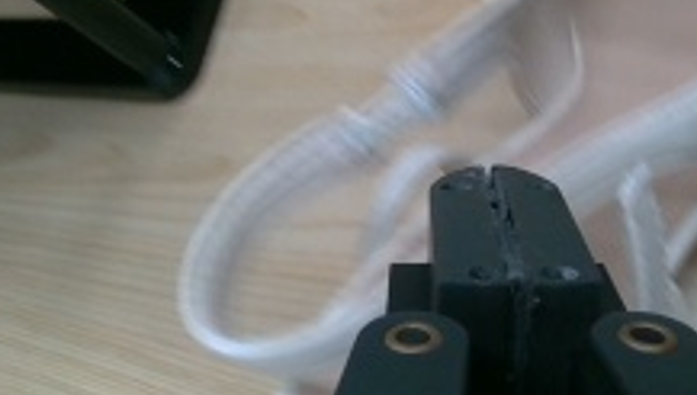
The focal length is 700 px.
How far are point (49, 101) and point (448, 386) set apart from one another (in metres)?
0.264

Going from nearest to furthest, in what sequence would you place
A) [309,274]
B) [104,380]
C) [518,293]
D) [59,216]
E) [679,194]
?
[518,293] → [679,194] → [309,274] → [104,380] → [59,216]

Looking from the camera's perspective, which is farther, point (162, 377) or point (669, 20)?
point (162, 377)

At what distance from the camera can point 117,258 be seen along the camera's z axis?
0.818 feet

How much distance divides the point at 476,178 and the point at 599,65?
0.298ft

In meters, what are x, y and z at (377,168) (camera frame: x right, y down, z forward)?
(0.009, -0.009, 0.215)

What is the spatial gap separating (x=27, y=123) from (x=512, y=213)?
0.810 ft

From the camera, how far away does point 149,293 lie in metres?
0.238

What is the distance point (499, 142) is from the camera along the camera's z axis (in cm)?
20.2

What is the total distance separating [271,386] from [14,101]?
172 millimetres

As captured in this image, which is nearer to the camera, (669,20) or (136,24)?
(669,20)

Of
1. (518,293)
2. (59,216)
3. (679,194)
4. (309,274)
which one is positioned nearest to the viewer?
(518,293)

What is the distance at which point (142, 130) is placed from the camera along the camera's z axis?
26.4cm

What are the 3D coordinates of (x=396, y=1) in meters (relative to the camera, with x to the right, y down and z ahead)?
(0.017, -0.066, 0.234)

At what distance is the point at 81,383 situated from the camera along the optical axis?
0.782 ft

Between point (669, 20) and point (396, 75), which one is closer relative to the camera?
point (669, 20)

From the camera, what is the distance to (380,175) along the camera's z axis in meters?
0.214

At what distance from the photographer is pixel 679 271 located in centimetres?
16.9

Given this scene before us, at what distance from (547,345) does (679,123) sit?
83 mm

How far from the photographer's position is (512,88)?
0.667ft

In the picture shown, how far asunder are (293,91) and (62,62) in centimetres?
9.7

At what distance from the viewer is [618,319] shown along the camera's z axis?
0.243 feet

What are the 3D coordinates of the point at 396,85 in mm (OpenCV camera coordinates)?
(15, -34, 209)
